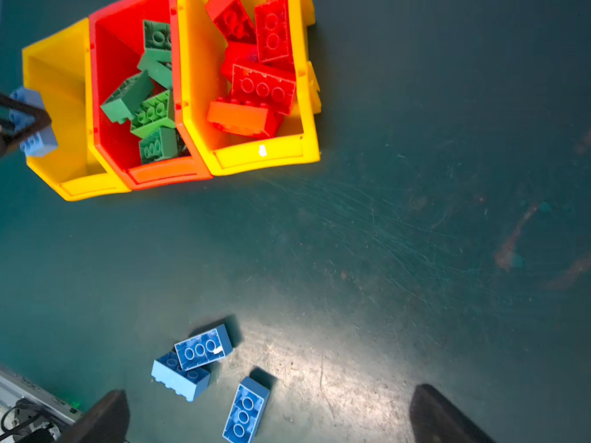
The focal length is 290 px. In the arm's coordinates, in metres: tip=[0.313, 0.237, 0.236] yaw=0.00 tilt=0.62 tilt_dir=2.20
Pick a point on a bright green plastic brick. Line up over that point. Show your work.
Bright green plastic brick: at (158, 146)
Spot straight below the gripper: (339, 299)
Gap right in the image ~ -0.194 m
Gap up in the image ~ 0.159 m
Image right, in the arm's axes = (cos(yaw), sin(yaw)) = (cos(0.00), sin(0.00)) = (1.000, 0.000)
Image up, in the arm's axes = (-sin(yaw), cos(yaw)) = (0.000, 1.000)
Move = gap right * image right + gap up * image up = -0.194 * (1.000, 0.000) + 0.159 * (0.000, 1.000) = (-0.194, 0.159) m
Goal = tip + move = (0.313, 0.237) + (-0.194, 0.159) = (0.119, 0.396) m
Distance to move = sqrt((-0.194)**2 + 0.159**2) = 0.251 m
Lined up already (within 0.02 m)? 0.251 >= 0.02, so no
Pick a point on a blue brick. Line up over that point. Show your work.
Blue brick: at (206, 347)
Spot straight below the gripper: (339, 299)
Gap right in the image ~ -0.147 m
Gap up in the image ~ -0.058 m
Image right, in the arm's axes = (cos(yaw), sin(yaw)) = (cos(0.00), sin(0.00)) = (1.000, 0.000)
Image up, in the arm's axes = (-sin(yaw), cos(yaw)) = (0.000, 1.000)
Move = gap right * image right + gap up * image up = -0.147 * (1.000, 0.000) + (-0.058) * (0.000, 1.000) = (-0.147, -0.058) m
Goal = tip + move = (0.313, 0.237) + (-0.147, -0.058) = (0.166, 0.179) m
Distance to move = sqrt((-0.147)**2 + (-0.058)**2) = 0.158 m
Lined up already (within 0.02 m)? 0.158 >= 0.02, so no
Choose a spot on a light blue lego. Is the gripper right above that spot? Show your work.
Light blue lego: at (253, 394)
Spot straight below the gripper: (339, 299)
Gap right in the image ~ -0.092 m
Gap up in the image ~ -0.102 m
Image right, in the arm's axes = (cos(yaw), sin(yaw)) = (cos(0.00), sin(0.00)) = (1.000, 0.000)
Image up, in the arm's axes = (-sin(yaw), cos(yaw)) = (0.000, 1.000)
Move = gap right * image right + gap up * image up = -0.092 * (1.000, 0.000) + (-0.102) * (0.000, 1.000) = (-0.092, -0.102) m
Goal = tip + move = (0.313, 0.237) + (-0.092, -0.102) = (0.221, 0.135) m
Distance to move = sqrt((-0.092)**2 + (-0.102)**2) = 0.137 m
Lined up (within 0.02 m)? 0.137 >= 0.02, so no
